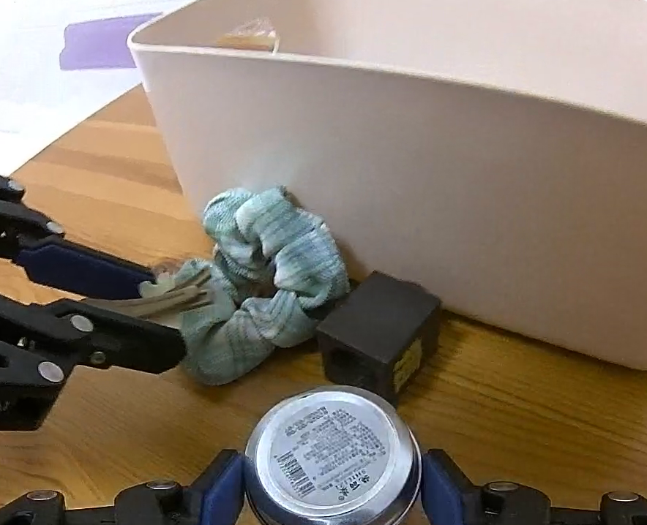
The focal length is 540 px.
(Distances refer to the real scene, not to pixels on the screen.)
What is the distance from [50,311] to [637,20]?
13.12 inches

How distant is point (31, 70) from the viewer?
0.96 meters

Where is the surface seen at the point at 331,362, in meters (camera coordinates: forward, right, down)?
(0.209, 0.003, 0.038)

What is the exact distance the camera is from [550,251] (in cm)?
17.8

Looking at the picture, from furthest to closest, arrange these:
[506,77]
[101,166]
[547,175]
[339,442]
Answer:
[101,166]
[506,77]
[547,175]
[339,442]

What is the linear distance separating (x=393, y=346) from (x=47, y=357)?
0.383ft

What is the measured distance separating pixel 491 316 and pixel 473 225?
0.162ft

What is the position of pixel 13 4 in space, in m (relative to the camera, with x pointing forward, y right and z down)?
(0.888, -0.617, -0.544)

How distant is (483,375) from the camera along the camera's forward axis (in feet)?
0.71

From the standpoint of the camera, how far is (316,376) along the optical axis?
8.82 inches

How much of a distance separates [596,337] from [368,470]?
0.13m

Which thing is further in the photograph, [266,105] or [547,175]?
[266,105]

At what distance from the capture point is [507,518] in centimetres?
7.9

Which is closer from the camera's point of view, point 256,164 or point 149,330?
point 149,330

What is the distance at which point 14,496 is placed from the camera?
0.19 m

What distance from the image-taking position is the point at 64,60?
89.6cm

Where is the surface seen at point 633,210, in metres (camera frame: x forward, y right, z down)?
(0.150, 0.095, -0.019)

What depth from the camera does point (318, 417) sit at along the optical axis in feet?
0.43

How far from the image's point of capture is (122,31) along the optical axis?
79.5cm

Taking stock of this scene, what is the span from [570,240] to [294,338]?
113 mm

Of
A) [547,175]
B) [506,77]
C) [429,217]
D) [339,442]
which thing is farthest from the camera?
[506,77]

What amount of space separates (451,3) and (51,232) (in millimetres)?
284

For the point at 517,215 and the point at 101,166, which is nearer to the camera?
the point at 517,215
